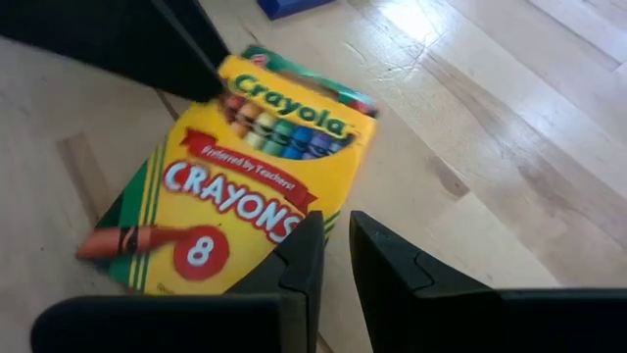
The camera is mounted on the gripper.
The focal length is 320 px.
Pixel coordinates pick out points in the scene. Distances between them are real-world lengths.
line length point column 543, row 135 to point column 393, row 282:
0.132 metres.
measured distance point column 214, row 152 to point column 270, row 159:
0.021 metres.
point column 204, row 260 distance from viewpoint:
0.102 metres.
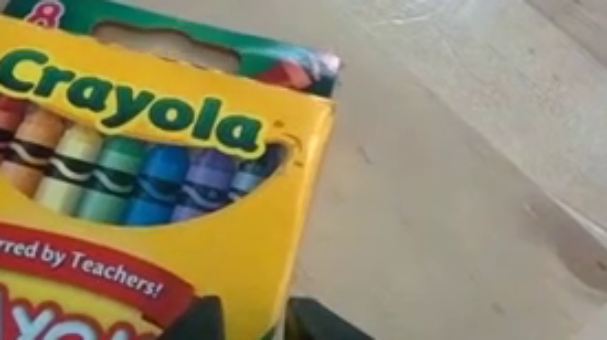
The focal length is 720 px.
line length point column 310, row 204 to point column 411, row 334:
0.028 metres.
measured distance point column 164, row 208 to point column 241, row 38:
0.045 metres.
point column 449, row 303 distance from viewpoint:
0.124 metres.
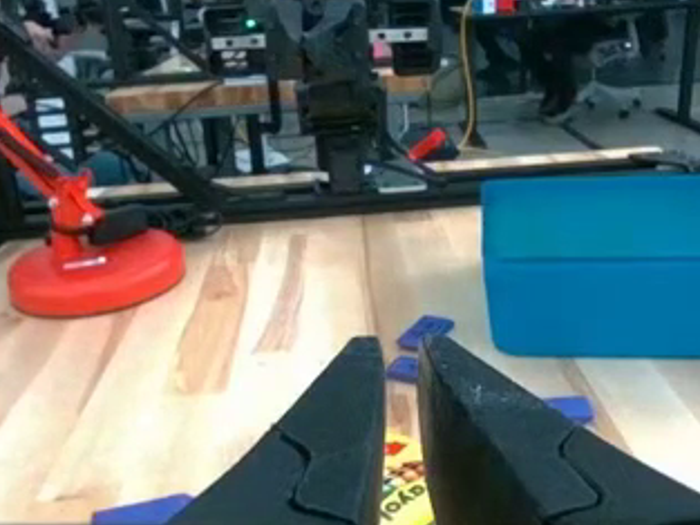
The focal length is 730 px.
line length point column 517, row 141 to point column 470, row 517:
3.940 metres.
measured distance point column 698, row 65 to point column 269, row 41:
4.692 metres.
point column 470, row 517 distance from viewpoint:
0.083 metres.
